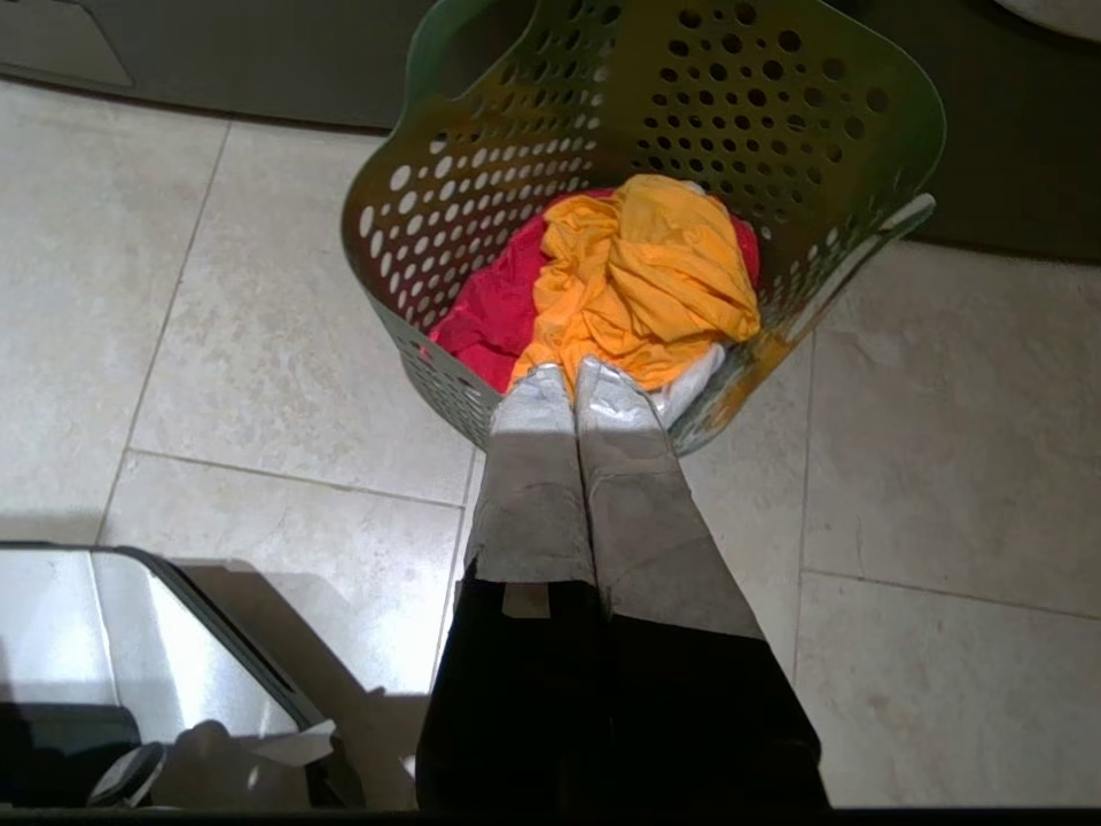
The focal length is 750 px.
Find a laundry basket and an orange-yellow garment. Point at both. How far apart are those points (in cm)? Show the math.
Laundry basket: at (754, 99), depth ≈ 63.6 cm
Orange-yellow garment: at (641, 290), depth ≈ 62.8 cm
Offset in the image plane ≈ 19.0 cm
Depth offset = 63.6 - 62.8 = 0.8 cm
Straight-line distance = sqrt(offset in the image plane^2 + depth offset^2) = sqrt(19.0^2 + 0.8^2) = 19.0 cm
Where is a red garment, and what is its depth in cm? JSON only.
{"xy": [484, 330], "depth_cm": 68.3}
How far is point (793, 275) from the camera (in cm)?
67.7
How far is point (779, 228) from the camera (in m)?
0.710
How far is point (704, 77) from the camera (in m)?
0.642
